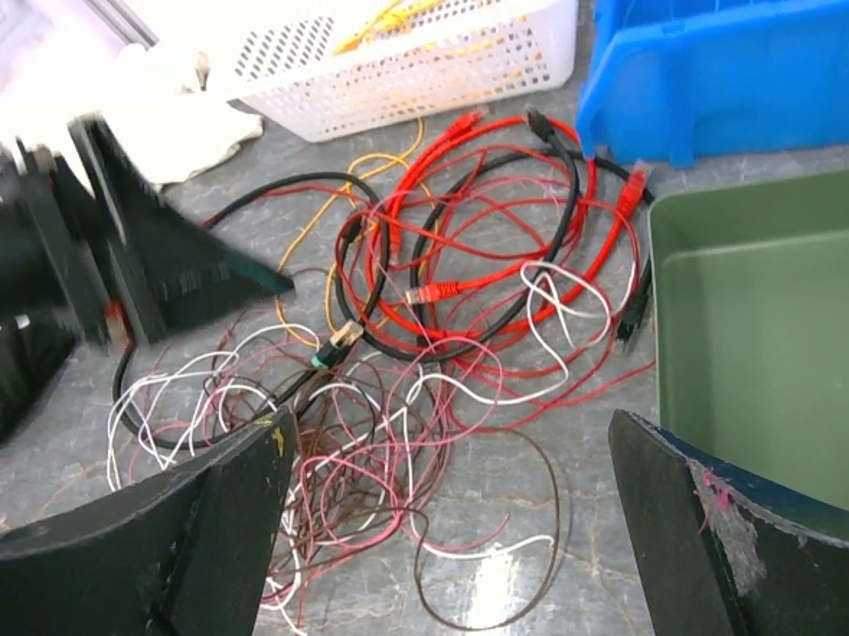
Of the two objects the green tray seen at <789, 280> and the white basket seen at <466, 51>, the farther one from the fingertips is the white basket.
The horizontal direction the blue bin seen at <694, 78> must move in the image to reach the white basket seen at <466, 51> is left.
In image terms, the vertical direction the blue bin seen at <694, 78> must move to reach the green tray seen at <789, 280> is down.
